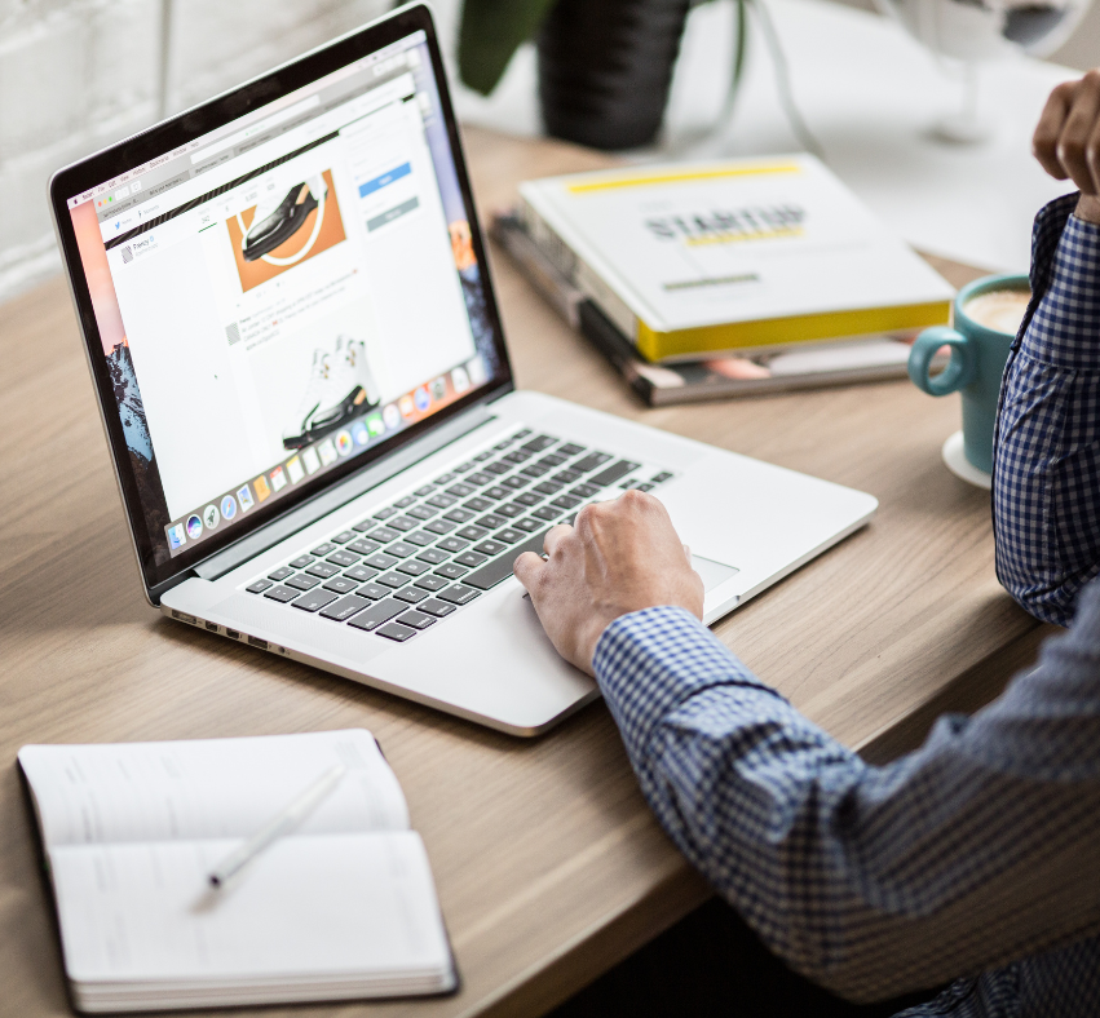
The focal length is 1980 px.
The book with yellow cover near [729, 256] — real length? Roughly 298 millimeters at its longest.
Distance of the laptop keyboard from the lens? Looks like 1120 millimeters.
